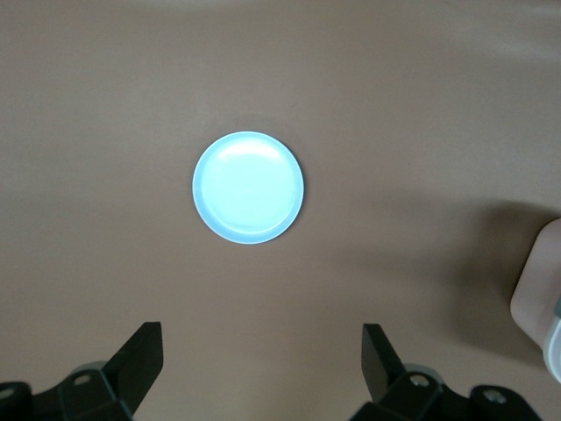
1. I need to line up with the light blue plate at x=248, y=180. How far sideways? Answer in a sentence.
I'd say 4.8 centimeters to the left.
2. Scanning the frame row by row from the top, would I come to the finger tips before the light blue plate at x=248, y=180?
No.
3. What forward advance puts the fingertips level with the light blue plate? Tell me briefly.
Estimated 41.2 centimeters.
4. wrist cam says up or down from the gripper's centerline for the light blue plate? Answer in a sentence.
Shift up, then it points at the light blue plate.
